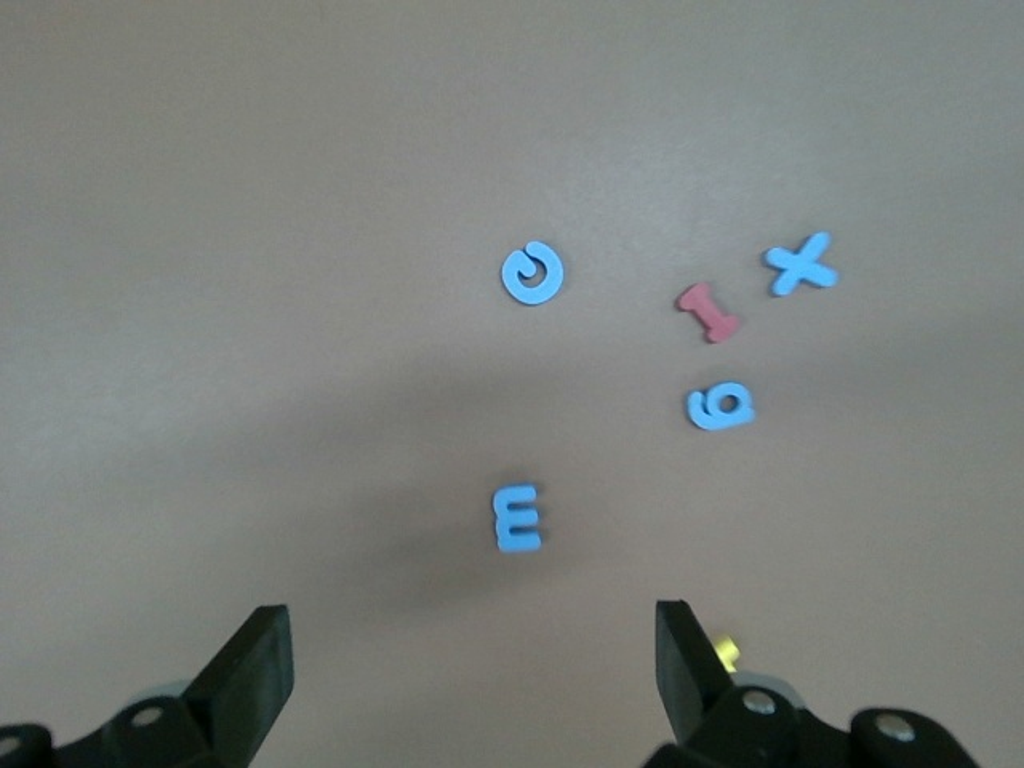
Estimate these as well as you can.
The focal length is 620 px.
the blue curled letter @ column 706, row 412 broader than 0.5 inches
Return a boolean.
True
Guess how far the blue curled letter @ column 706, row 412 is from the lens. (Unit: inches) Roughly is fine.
Estimated at 14 inches.
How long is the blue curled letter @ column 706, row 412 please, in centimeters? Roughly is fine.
I'd guess 3 centimeters.
